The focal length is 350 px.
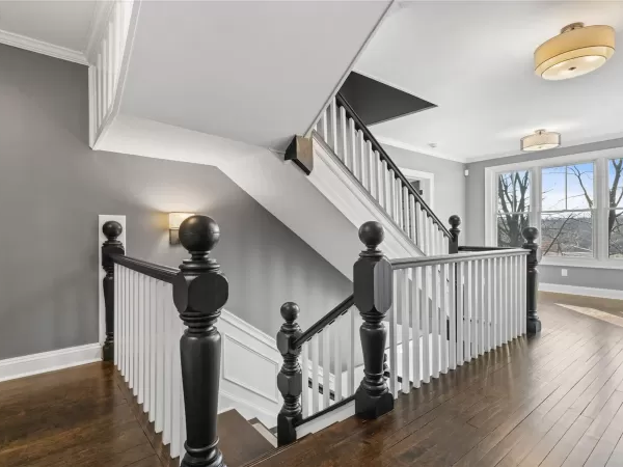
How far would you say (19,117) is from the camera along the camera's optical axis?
8.52 feet

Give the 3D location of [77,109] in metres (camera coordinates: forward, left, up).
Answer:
(2.82, 1.91, 1.01)

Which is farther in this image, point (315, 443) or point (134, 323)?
point (134, 323)

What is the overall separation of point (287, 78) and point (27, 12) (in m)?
1.79

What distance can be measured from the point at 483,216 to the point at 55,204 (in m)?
7.20

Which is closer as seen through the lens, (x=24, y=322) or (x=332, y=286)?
(x=24, y=322)

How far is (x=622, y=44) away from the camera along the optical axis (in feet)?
9.54

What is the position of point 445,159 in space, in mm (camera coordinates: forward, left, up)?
(7099, -2726, 1506)

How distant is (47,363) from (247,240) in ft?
6.58

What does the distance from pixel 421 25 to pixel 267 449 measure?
317 centimetres

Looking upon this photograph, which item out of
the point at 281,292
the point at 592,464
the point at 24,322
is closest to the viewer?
the point at 592,464

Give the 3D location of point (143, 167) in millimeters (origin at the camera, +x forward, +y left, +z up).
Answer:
(3167, 1533, 603)

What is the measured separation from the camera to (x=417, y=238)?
3868 millimetres

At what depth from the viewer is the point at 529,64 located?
10.6ft

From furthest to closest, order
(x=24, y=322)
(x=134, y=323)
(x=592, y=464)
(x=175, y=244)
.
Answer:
(x=175, y=244), (x=24, y=322), (x=134, y=323), (x=592, y=464)

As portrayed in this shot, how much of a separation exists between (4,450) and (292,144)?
248 cm

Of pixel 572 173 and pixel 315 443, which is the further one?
pixel 572 173

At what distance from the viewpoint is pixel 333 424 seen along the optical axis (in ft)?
5.86

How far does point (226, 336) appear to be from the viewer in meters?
3.67

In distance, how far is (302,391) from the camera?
2.44 metres

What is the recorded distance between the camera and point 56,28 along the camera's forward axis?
2.46 m

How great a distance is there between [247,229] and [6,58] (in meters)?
2.37

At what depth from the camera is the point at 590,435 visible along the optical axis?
68.6 inches
